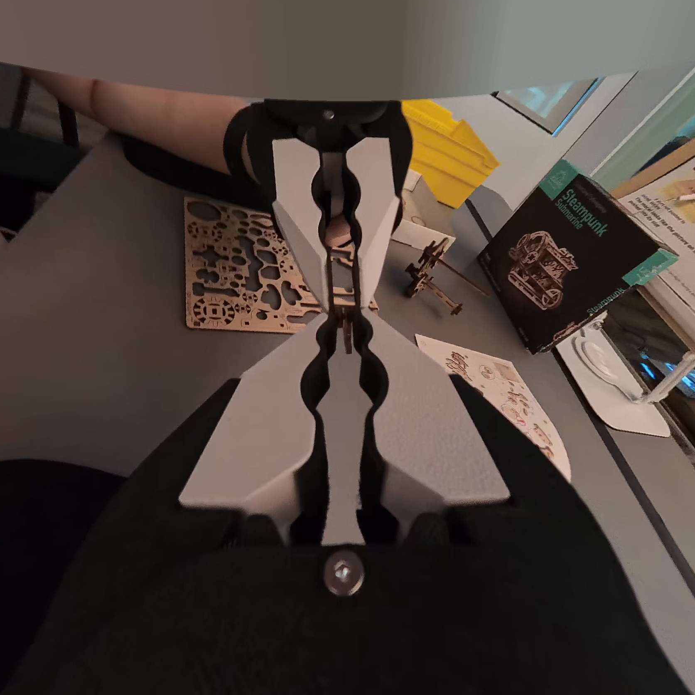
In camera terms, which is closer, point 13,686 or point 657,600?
point 13,686

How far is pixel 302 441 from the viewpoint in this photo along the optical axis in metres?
0.08

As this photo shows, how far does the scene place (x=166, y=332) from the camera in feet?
0.78

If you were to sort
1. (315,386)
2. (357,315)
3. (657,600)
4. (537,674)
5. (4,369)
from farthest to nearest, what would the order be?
1. (657,600)
2. (4,369)
3. (357,315)
4. (315,386)
5. (537,674)

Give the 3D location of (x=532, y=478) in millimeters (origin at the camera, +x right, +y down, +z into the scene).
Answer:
(37, 26, 68)

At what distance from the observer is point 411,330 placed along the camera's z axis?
36.2 cm

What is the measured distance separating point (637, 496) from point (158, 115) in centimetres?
60.8

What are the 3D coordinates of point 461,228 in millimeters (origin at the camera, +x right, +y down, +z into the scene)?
(208, -219, 605)

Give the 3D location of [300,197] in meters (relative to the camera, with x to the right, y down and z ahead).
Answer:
(-0.024, -0.076, 0.168)

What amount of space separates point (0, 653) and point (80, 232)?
9.99 inches

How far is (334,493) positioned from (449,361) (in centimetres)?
19.1

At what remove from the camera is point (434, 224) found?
52.2cm

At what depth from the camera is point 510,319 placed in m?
0.47

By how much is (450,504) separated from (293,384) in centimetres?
4.9

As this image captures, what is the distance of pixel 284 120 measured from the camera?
18.4cm

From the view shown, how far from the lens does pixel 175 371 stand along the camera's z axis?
0.738 ft

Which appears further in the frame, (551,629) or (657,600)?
(657,600)

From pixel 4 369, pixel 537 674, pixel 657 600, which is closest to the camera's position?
pixel 537 674

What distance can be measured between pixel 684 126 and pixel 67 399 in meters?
4.13

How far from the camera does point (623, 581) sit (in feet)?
0.17

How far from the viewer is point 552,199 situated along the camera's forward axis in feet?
1.43

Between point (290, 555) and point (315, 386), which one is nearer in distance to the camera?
point (290, 555)

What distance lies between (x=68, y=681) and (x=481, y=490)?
2.59 inches
